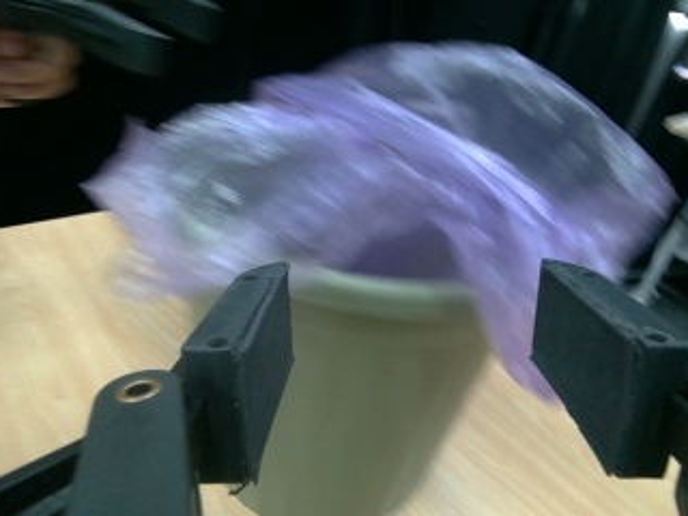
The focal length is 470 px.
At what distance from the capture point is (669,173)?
1780mm

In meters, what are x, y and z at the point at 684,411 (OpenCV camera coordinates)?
(0.049, 0.022, 0.063)

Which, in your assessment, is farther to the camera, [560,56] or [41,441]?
[560,56]

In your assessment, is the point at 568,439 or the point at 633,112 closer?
the point at 568,439

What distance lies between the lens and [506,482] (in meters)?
0.33

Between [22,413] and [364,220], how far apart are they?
0.30 metres

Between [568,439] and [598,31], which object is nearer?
[568,439]

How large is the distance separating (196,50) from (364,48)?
52.0cm

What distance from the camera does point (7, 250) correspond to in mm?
480

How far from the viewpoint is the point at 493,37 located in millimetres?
1458

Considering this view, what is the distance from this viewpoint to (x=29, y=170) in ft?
3.50

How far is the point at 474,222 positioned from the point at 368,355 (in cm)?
6.7

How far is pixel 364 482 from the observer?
247 mm

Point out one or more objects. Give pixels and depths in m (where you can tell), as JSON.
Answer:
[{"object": "bag", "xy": [403, 183]}, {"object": "bin", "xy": [370, 377], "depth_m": 0.194}]

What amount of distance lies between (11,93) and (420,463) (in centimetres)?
33.9

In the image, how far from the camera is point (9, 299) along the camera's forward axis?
1.383 feet

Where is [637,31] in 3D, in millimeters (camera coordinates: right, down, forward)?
(1157, -895, 1760)

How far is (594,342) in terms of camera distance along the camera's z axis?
7.7cm
